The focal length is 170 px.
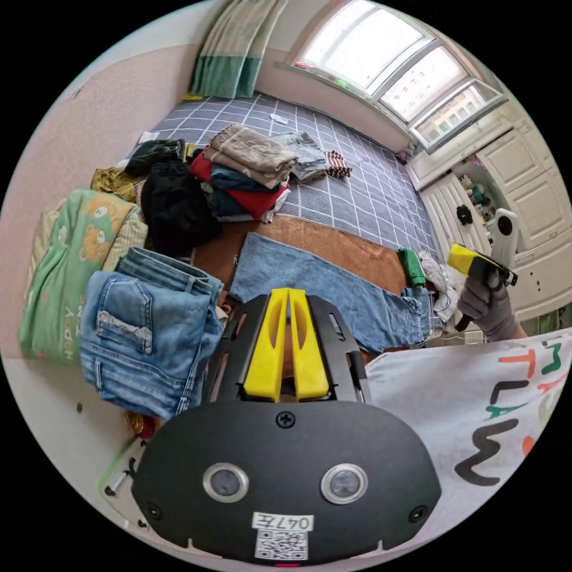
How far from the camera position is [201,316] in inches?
18.75

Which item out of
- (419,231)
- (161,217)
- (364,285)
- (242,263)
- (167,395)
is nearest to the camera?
(167,395)

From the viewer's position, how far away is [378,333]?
122.6 centimetres

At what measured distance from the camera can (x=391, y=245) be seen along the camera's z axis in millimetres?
1547

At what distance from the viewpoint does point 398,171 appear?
204.0 centimetres

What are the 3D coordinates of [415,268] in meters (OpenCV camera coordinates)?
(1.408, -0.257, 1.529)

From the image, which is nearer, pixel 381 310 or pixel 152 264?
pixel 152 264

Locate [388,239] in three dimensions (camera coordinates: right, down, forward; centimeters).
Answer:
(107.0, -55.0, 154.7)

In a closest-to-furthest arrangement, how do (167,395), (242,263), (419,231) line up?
(167,395)
(242,263)
(419,231)

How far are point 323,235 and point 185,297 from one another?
102.9 centimetres

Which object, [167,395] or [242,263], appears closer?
[167,395]

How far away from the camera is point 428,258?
1.719 m

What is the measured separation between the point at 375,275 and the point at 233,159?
52.56 inches

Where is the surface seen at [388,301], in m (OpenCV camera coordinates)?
(0.883, 0.083, 1.328)

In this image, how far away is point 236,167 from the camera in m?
0.651

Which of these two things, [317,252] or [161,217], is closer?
[161,217]

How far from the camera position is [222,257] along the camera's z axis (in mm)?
882

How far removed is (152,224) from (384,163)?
3.092 metres

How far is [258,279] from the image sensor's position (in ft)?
3.018

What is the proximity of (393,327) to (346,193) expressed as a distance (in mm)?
1328

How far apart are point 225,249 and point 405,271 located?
1.767 metres

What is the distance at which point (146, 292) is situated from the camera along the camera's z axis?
0.396m

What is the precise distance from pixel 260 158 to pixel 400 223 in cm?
189.8
